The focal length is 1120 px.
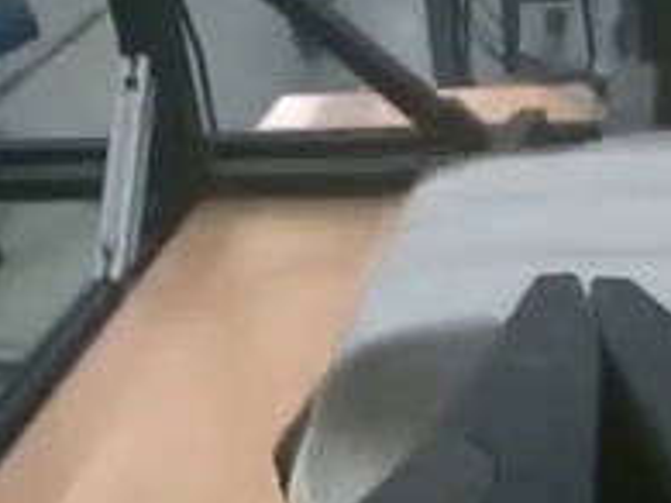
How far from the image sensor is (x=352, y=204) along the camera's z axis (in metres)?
0.760

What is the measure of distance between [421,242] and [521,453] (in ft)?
0.615

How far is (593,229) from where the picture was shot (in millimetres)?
236

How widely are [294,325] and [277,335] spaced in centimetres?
1.1

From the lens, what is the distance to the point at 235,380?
1.991 ft

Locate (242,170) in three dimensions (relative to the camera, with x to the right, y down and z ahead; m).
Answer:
(-0.063, -0.058, 0.805)

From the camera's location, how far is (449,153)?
0.760 m

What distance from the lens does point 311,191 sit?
2.587ft

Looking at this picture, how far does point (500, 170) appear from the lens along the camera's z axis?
271mm

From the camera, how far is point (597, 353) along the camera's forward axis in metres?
0.085

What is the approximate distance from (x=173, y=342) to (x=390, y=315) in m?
0.428

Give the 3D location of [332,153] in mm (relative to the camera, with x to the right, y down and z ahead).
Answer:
(0, -70, 799)

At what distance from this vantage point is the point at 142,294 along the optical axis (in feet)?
2.314

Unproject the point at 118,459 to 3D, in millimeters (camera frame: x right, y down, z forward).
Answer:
(-101, 98, 566)

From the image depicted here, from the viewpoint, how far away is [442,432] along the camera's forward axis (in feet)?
0.243
